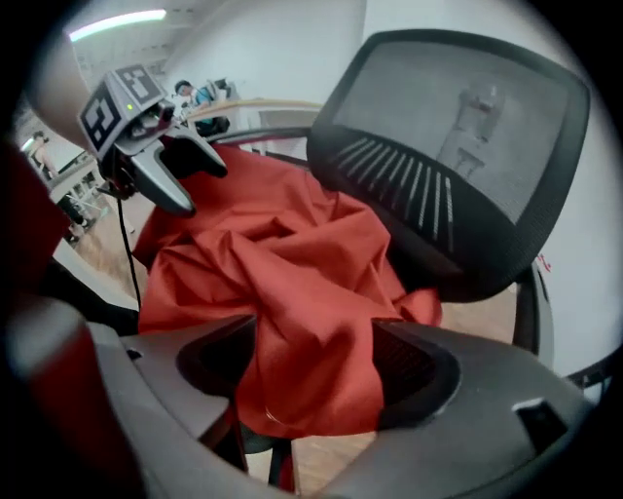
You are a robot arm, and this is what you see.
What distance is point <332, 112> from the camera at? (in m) 0.356
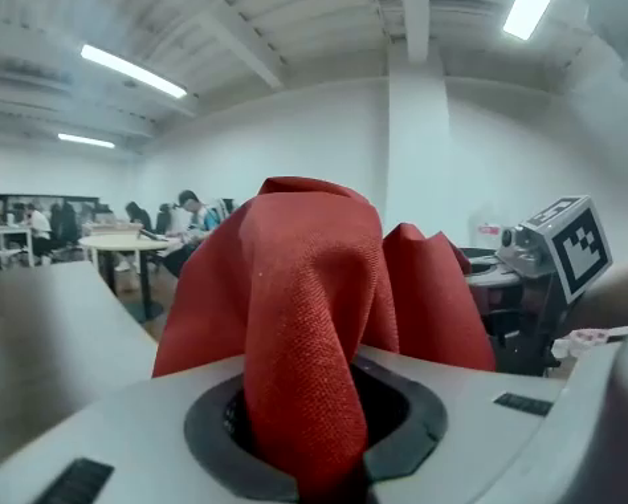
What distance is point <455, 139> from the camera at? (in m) 1.560
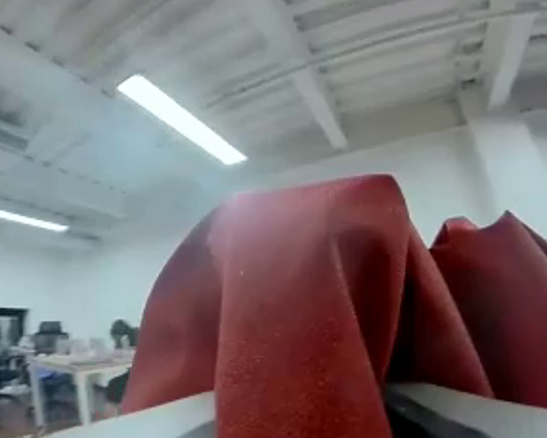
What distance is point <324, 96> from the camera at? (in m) 2.303
